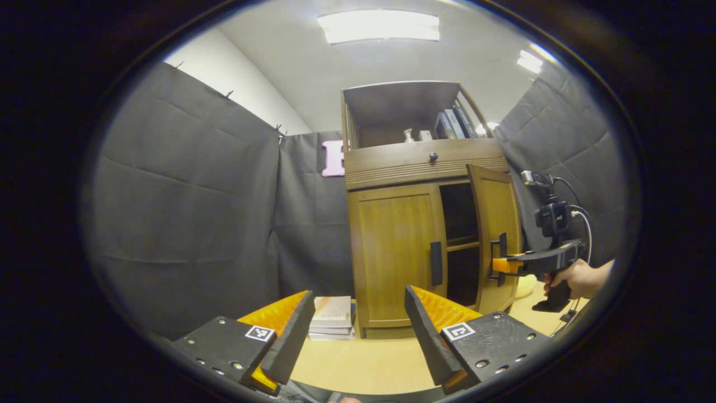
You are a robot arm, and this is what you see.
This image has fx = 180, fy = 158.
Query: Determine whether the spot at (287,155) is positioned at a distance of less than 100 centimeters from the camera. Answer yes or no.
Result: yes
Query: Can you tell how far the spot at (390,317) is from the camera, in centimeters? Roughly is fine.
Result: I'd estimate 30 centimeters.
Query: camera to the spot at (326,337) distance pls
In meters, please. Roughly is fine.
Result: It's 0.33 meters away.
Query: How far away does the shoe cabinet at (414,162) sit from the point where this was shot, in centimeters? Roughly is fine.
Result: It's 32 centimeters away.
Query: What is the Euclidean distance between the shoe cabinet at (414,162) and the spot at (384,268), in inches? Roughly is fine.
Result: That's roughly 9 inches.
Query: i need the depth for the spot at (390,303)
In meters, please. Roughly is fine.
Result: Close to 0.31 meters.
